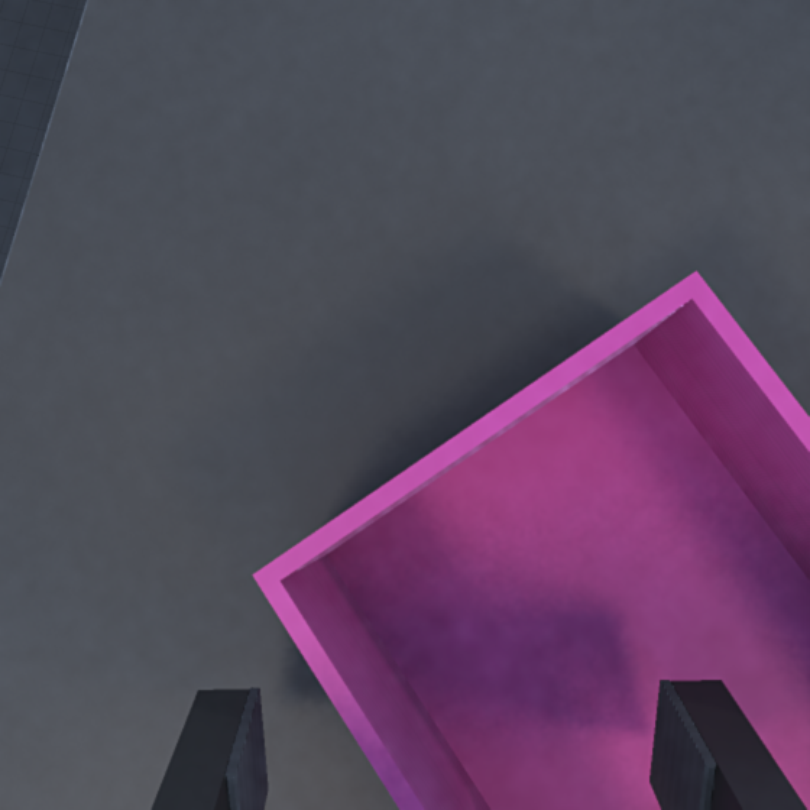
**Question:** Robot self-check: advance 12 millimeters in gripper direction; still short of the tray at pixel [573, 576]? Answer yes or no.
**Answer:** Yes.

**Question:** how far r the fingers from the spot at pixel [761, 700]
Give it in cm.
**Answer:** Approximately 6.2 centimeters.

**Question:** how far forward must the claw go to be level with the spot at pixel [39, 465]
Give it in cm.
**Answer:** Approximately 4.6 centimeters.

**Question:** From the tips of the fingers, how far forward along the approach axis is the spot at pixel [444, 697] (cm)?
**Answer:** Approximately 1.7 centimeters.

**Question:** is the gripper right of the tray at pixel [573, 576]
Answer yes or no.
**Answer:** No.

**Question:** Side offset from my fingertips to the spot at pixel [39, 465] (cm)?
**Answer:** Left 9.2 centimeters.

